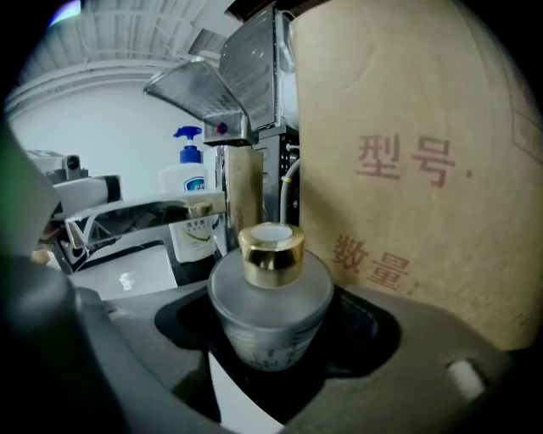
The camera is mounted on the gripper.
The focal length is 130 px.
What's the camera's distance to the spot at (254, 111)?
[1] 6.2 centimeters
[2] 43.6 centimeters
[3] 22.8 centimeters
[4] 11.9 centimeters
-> 2
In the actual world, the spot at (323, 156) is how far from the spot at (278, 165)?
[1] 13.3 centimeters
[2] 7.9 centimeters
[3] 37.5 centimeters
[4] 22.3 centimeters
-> 3
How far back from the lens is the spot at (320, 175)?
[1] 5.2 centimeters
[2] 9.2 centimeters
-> 2
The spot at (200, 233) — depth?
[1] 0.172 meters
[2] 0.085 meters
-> 1
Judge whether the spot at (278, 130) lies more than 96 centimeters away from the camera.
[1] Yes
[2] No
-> 2
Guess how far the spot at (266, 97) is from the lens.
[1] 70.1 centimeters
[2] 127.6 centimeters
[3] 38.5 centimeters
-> 3
